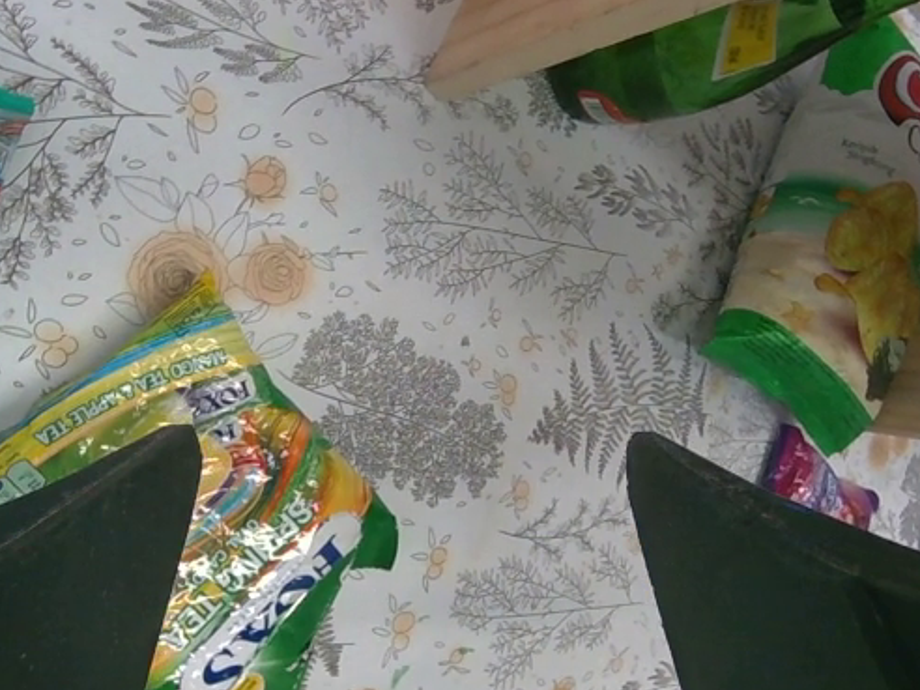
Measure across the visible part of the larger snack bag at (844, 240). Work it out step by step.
True size ~ 22.3 cm
Edges: (781, 400), (918, 58)
Apparent size = sqrt((918 - 781)**2 + (400 - 58)**2) = 368 px
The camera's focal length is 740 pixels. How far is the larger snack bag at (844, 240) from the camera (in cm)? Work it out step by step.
Depth = focal length * true size / apparent size = 740 * 22.3 / 368 = 44.8 cm
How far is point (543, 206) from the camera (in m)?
0.392
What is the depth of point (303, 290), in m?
0.320
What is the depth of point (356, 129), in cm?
32.8
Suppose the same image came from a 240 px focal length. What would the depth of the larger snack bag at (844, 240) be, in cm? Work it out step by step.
Depth = focal length * true size / apparent size = 240 * 22.3 / 368 = 14.5 cm
